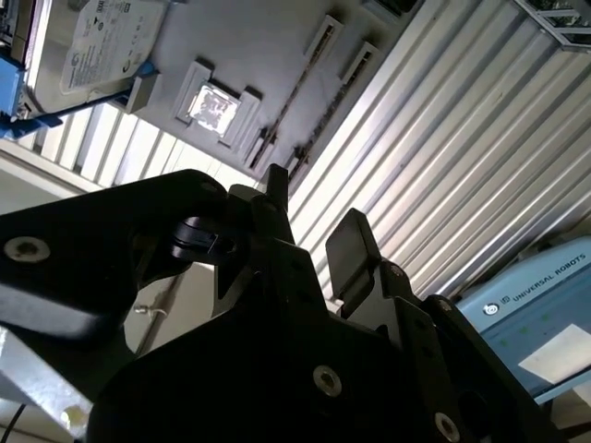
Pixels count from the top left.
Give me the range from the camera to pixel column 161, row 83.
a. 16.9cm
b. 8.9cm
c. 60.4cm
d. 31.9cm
d. 31.9cm
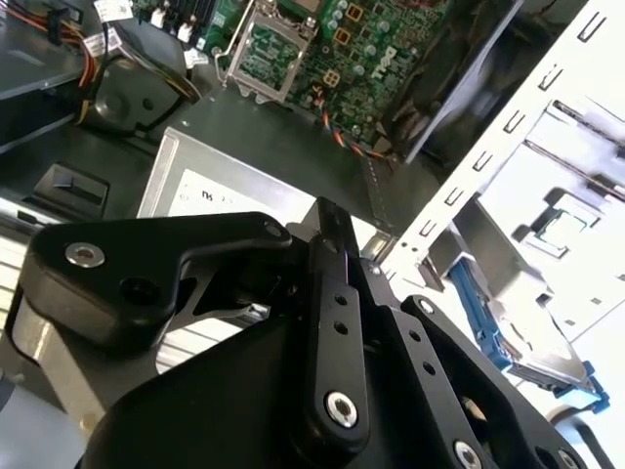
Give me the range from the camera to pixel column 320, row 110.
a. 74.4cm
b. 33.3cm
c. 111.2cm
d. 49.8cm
b. 33.3cm
